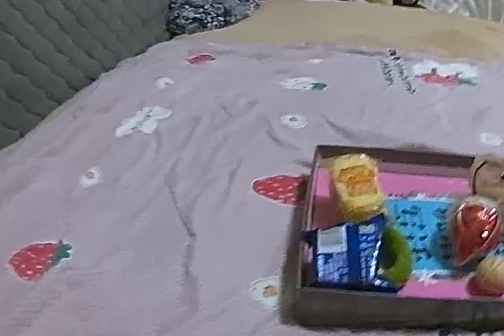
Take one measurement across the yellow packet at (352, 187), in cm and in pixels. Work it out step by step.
Real size ≈ 4.4 cm
Edge pixels: (333, 192), (379, 181)
Size in pixels = √((379 - 333)² + (192 - 181)²) = 47 px
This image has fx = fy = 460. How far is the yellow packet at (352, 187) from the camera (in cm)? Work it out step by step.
Distance from the camera = focal length · real size / size in pixels = 460 · 4.4 / 47 = 43.1 cm
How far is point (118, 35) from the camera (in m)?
0.946
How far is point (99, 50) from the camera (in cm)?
87.8
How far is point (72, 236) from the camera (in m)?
0.402
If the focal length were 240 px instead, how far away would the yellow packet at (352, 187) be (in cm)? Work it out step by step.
Distance from the camera = focal length · real size / size in pixels = 240 · 4.4 / 47 = 22.5 cm
